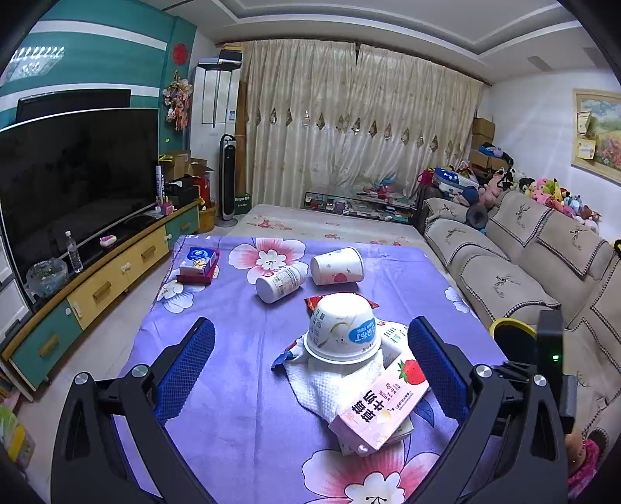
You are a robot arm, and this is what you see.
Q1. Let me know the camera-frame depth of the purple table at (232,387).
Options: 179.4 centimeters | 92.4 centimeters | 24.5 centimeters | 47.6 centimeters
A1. 24.5 centimeters

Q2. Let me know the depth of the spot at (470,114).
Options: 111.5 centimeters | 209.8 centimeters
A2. 209.8 centimeters

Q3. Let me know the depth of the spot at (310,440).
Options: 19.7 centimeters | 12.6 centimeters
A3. 19.7 centimeters

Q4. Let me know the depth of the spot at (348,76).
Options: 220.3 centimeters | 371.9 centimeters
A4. 220.3 centimeters

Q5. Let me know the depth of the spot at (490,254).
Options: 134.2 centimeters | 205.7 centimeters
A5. 134.2 centimeters

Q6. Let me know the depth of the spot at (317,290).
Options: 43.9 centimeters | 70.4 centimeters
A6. 43.9 centimeters

